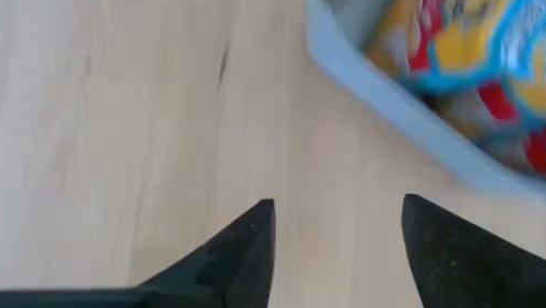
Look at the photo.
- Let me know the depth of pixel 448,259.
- 2.9 in
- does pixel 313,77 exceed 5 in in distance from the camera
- yes
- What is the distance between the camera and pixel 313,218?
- 8.9 in
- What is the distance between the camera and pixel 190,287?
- 2.3 in
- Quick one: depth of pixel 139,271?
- 8.6 in
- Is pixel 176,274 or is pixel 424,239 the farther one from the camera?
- pixel 424,239
